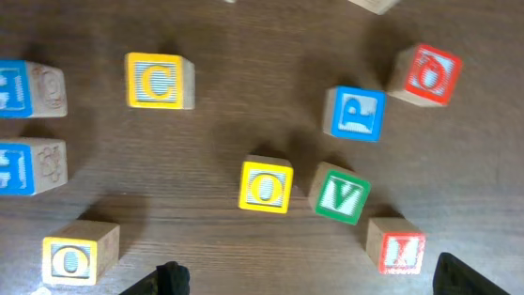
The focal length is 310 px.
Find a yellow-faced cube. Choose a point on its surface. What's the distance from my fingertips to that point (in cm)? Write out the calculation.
Where the fingertips would meet: at (297, 277), depth ≈ 9.5 cm
Yellow-faced cube: at (266, 186), depth ≈ 19.0 cm
Forward = object depth - fingertip depth = 19.0 - 9.5 = 9.5 cm
Right of the fingertips ≈ -2.1 cm
Down from the fingertips ≈ -2.3 cm
Total distance = √(forward² + right² + down²) = √(9.5² + (-2.1)² + (-2.3)²) = 10.0 cm
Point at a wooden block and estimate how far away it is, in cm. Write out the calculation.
Location: (395, 245)
Edge pixels: (395, 218), (395, 273)
Span in the image = 273 - 218 = 55 px
Actual span ≈ 3.9 cm
Distance = focal length · actual span / span in the image = 310 · 3.9 / 55 = 22.0 cm
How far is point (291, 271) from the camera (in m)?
0.23
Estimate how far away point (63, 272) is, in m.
0.19
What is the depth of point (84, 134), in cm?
20.2
